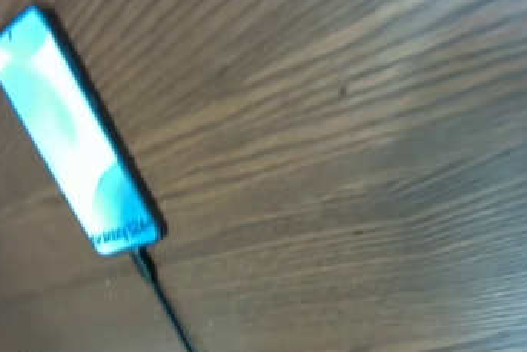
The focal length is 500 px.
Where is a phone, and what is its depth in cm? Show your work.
Pixel: (31, 57)
Edge pixels: (12, 21), (132, 248)
Apparent span = √((132 - 12)² + (248 - 21)²) = 257 px
True span ≈ 15.7 cm
Depth = focal length × true span / apparent span = 500 × 15.7 / 257 = 30.5 cm
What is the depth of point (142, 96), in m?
0.286
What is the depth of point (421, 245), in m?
0.245
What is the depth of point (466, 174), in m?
0.220
